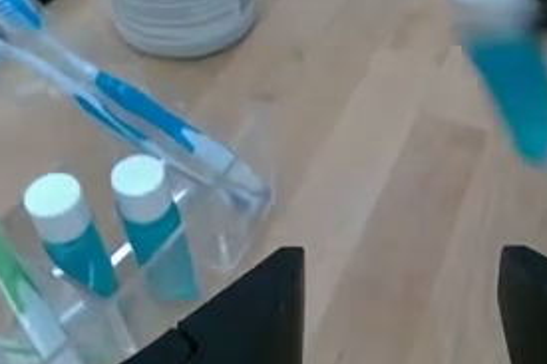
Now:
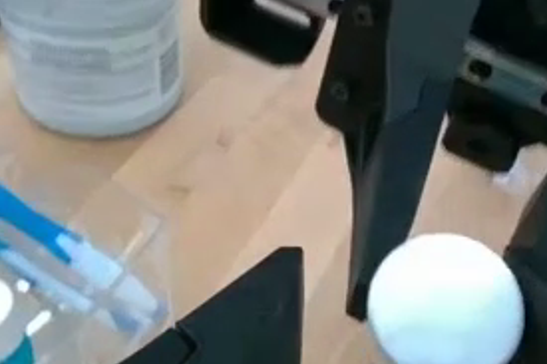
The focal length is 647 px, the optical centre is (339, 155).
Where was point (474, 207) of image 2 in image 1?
hidden
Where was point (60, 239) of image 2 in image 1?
[184, 132]
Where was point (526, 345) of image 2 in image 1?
on the gripper
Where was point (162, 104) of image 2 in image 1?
[241, 23]
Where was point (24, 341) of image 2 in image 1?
[172, 205]
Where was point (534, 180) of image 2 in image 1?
out of view
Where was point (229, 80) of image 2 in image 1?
out of view
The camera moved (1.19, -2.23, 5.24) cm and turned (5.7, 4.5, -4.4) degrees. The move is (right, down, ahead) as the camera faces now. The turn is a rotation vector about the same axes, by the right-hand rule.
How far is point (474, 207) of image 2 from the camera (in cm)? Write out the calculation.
Match in image 1: hidden, so can't triangulate
Estimated depth ~ 40.8 cm
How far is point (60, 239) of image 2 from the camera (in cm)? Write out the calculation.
Match in image 1: (184, 132)
Lens distortion: small
With the camera's turn undone = (184, 132) rotated by (-5.7, -4.5, 4.4) degrees = (129, 183)
Shift in x = 129 - 60 = 69 px
Pixels from centre = 129 - 339 = -210 px
Depth = (focal length * move right - pixels from centre * move ahead) / shift = (647 * 1.19 - (-210) * 5.24) / 69 = (769.93 - (-1100.4)) / 69 = 1870.33 / 69 = 27.1 cm
